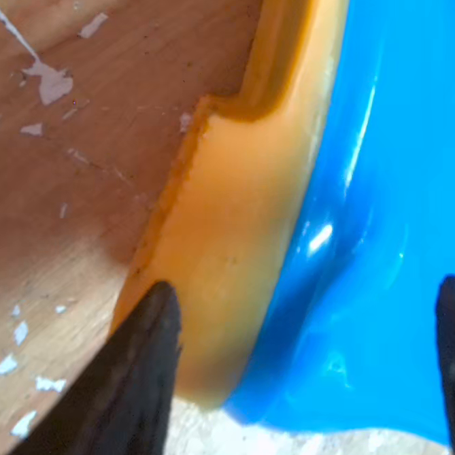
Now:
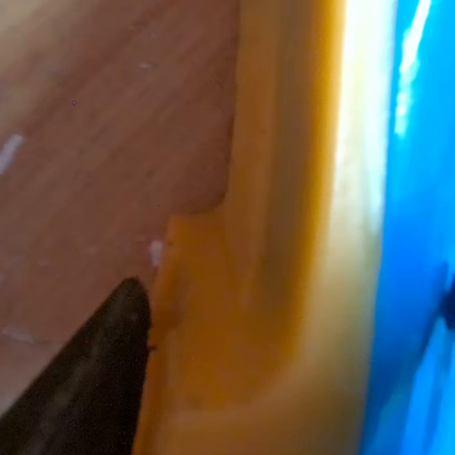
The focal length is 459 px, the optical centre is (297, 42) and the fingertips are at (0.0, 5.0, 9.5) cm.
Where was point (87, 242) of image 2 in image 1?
[137, 101]
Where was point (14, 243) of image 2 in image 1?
[87, 89]
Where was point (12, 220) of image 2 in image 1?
[89, 72]
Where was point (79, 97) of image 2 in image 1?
out of view
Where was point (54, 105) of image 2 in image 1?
out of view
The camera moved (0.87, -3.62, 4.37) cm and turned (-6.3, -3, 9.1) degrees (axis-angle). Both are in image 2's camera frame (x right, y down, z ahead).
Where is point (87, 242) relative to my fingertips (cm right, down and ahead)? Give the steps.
Match in image 1: (137, 101)
Lens distortion: small
With the camera's turn undone = (137, 101) rotated by (6.3, 3, -9.1) degrees = (172, 72)
Parallax in y = 72 − 242 = -170 px
Pixels from centre = 72 − 42 = 30 px
Depth = (focal length × move down − pixels from centre × move ahead) / parallax = (459 × (-3.62) − 30 × 4.37) / (-170) = (-1661.58 − 131.1) / (-170) = -1792.68 / (-170) = 10.5 cm
Right of the camera ≈ -4.8 cm
Down from the camera ≈ 4.3 cm
Offset = (right, down, depth) − fingertips = (-4.8, 4.3, 10.5) − (0.0, 5.0, 9.5) = (-4.8, -0.7, 1.0) cm
If I closed now, would that point be between the fingertips? maybe
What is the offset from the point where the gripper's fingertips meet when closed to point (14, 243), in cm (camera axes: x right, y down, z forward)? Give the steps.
Match in image 1: (87, 89)
Lens distortion: small
With the camera's turn undone = (87, 89) rotated by (6.3, 3, -9.1) degrees = (123, 68)
Parallax in y = 68 − 243 = -175 px
Pixels from centre = 68 − 42 = 26 px
Depth = (focal length × move down − pixels from centre × move ahead) / parallax = (459 × (-3.62) − 26 × 4.37) / (-175) = (-1661.58 − 113.62) / (-175) = -1775.2 / (-175) = 10.1 cm
Right of the camera ≈ -6.3 cm
Down from the camera ≈ 4.2 cm
Offset = (right, down, depth) − fingertips = (-6.3, 4.2, 10.1) − (0.0, 5.0, 9.5) = (-6.3, -0.8, 0.6) cm
If I closed now, would that point be between the fingertips? no
